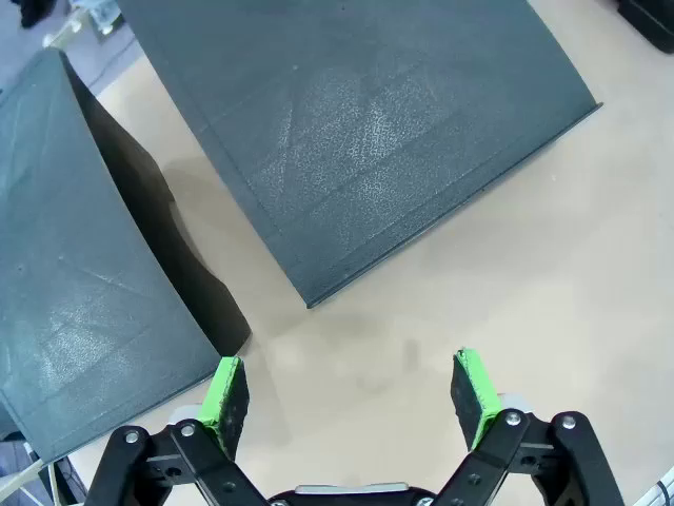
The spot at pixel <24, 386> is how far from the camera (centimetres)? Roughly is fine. Roughly 20 centimetres
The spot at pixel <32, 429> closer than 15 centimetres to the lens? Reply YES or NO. NO
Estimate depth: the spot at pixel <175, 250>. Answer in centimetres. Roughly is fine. Roughly 22 centimetres
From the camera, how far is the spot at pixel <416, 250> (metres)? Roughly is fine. Roughly 0.25 metres
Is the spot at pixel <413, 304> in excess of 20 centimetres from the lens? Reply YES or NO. YES
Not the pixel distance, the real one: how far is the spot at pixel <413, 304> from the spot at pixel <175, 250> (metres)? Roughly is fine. Roughly 0.16 metres
